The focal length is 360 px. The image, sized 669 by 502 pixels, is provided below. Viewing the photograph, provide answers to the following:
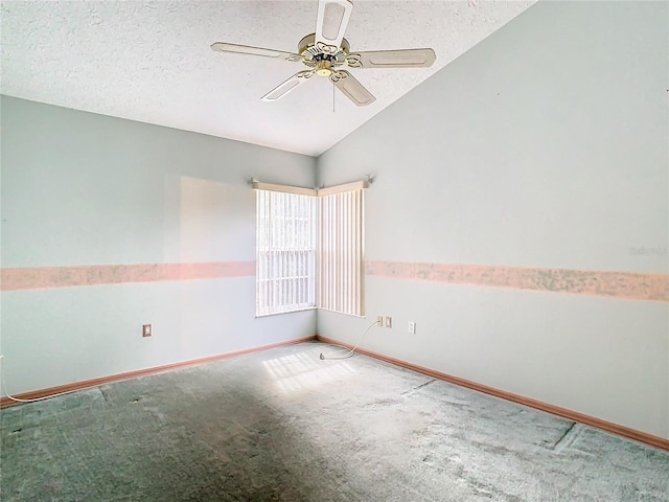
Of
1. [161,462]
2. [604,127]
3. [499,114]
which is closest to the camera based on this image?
[161,462]

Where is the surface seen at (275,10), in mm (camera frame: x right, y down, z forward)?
(-402, -1633, 2449)

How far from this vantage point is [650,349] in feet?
7.80

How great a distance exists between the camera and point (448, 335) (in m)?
3.48

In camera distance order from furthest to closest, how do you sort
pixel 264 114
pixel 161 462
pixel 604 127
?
pixel 264 114 > pixel 604 127 > pixel 161 462

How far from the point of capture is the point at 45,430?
254 centimetres

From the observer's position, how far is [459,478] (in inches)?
78.9

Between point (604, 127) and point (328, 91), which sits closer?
point (604, 127)

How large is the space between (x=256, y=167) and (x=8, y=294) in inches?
105

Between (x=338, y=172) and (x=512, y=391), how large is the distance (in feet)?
10.2

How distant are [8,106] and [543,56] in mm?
4353

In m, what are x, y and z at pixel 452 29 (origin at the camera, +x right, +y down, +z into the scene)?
(0.97, -1.82, 2.96)

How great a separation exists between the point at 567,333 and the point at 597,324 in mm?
211

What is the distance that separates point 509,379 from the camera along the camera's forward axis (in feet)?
10.0

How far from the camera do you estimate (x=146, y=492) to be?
190 cm

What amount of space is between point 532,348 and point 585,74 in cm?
211

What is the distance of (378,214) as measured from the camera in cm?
414

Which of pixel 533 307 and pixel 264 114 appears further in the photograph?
pixel 264 114

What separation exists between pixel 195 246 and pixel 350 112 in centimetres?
227

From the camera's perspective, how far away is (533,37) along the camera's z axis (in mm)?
2875

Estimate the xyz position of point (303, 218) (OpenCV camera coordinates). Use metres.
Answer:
(-0.42, -0.45, 4.93)

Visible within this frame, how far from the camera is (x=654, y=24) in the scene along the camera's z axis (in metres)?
2.34

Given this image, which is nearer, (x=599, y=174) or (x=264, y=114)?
(x=599, y=174)
